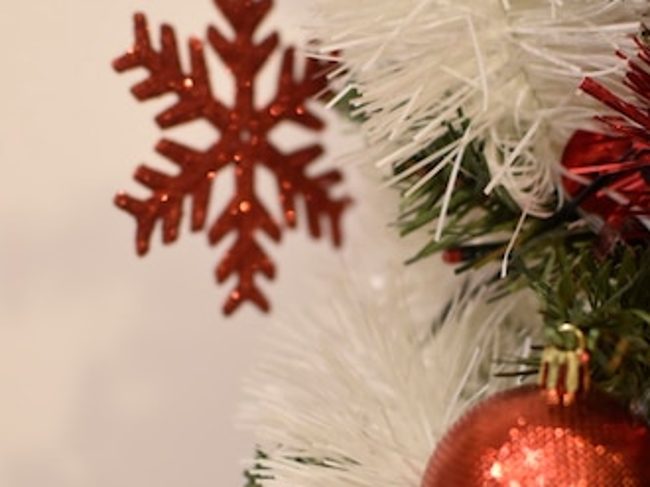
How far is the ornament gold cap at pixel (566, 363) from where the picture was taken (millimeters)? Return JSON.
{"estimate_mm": 441}
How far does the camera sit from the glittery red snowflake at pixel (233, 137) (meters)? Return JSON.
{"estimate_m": 0.594}
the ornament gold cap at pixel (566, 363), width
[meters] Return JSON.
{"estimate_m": 0.010}
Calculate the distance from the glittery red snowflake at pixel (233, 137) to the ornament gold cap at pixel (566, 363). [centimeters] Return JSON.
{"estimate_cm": 18.5}
